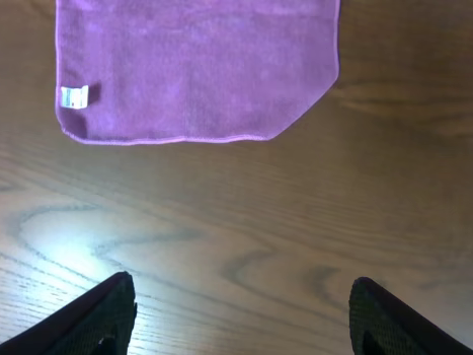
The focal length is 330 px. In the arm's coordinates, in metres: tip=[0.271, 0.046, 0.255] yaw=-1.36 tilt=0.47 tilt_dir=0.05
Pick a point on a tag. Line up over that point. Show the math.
Tag: pixel (74, 95)
Going straight down, the gripper lands at: (222, 222)
Offset right in the picture ≈ -0.156 m
Offset up in the picture ≈ 0.134 m
Picture right, in the arm's axes = (cos(yaw), sin(yaw)) = (cos(-1.36), sin(-1.36)) = (0.209, -0.978)
Picture up, in the arm's axes = (-sin(yaw), cos(yaw)) = (0.978, 0.209)
Move = offset right * picture right + offset up * picture up = -0.156 * (0.209, -0.978) + 0.134 * (0.978, 0.209) = (0.098, 0.181) m
New position = tip + move = (0.271, 0.046) + (0.098, 0.181) = (0.369, 0.227) m
Distance to move = sqrt(0.098^2 + 0.181^2) = 0.206 m
Lined up before the move (within 0.02 m)? 0.206 >= 0.02, so no
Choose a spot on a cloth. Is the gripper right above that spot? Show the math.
Cloth: pixel (202, 70)
Going straight down, the gripper lands at: (222, 222)
Offset right in the picture ≈ -0.023 m
Offset up in the picture ≈ 0.165 m
Picture right, in the arm's axes = (cos(yaw), sin(yaw)) = (cos(-1.36), sin(-1.36)) = (0.209, -0.978)
Picture up, in the arm's axes = (-sin(yaw), cos(yaw)) = (0.978, 0.209)
Move = offset right * picture right + offset up * picture up = -0.023 * (0.209, -0.978) + 0.165 * (0.978, 0.209) = (0.157, 0.057) m
New position = tip + move = (0.271, 0.046) + (0.157, 0.057) = (0.428, 0.103) m
Distance to move = sqrt(0.157^2 + 0.057^2) = 0.167 m
Lined up (within 0.02 m)? 0.167 >= 0.02, so no
